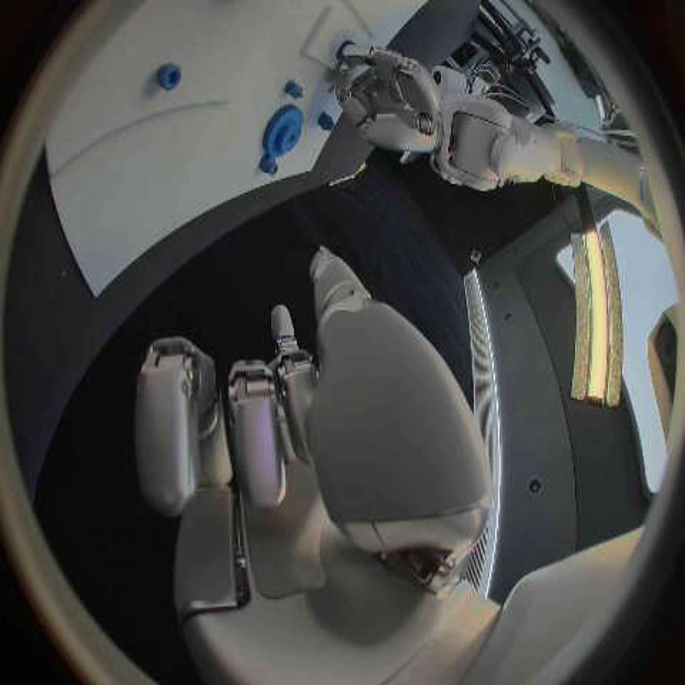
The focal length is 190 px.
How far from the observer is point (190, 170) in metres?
0.122

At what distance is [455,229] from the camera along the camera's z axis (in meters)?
2.028

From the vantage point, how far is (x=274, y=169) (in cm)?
21.4

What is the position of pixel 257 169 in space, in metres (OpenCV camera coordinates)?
(-0.108, -0.190, 0.209)

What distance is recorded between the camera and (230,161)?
0.525ft

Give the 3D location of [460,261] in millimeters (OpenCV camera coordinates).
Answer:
(1703, -884, 2244)

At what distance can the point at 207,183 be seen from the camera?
154mm

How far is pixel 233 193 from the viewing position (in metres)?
0.204

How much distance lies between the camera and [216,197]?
7.16 inches

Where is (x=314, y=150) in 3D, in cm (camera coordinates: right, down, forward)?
(-4.1, -28.7, 29.1)

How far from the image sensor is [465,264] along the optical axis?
2232 mm

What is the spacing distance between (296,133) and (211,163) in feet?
0.367

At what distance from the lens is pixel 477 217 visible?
181.4 centimetres
